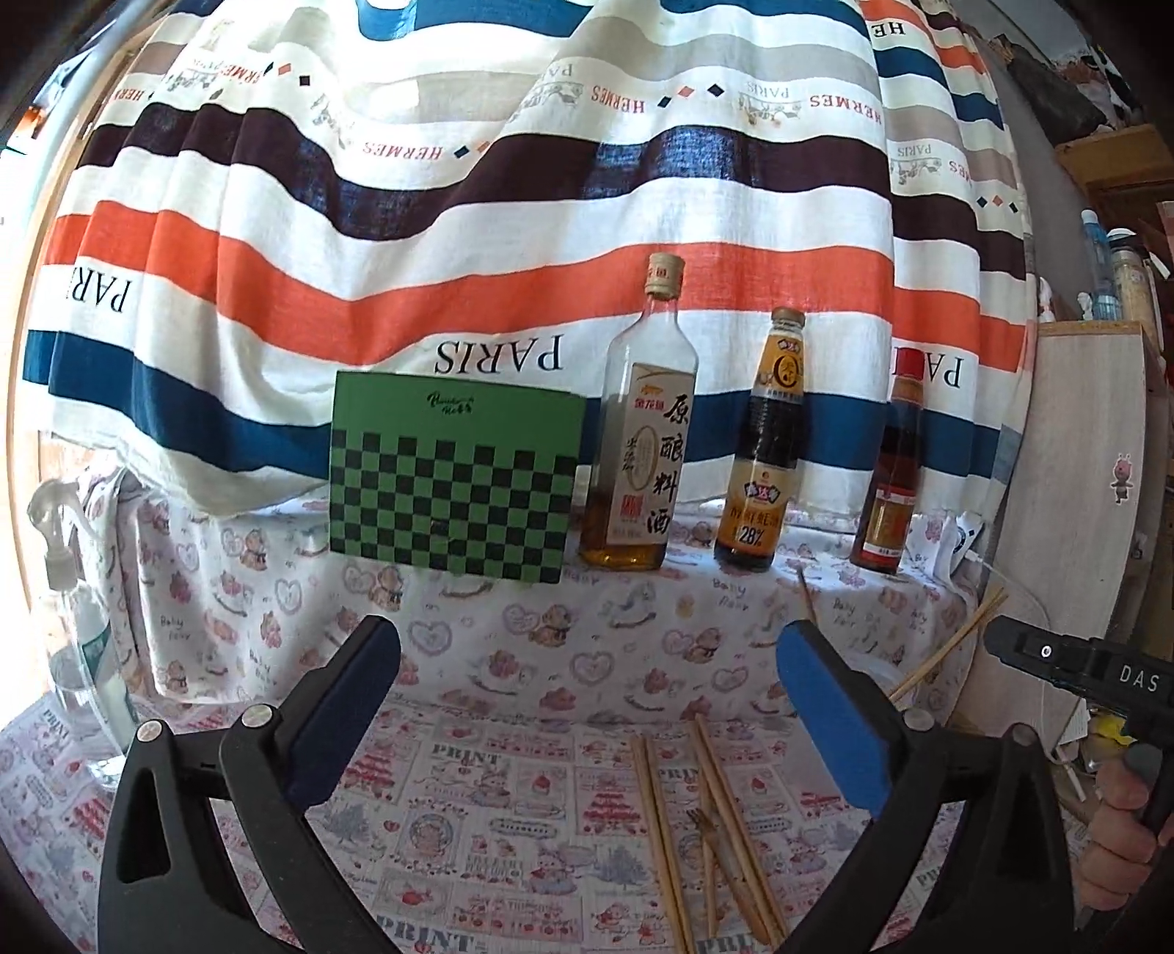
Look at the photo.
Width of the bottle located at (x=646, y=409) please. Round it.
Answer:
3 inches
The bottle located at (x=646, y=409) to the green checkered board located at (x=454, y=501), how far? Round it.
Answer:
6 inches
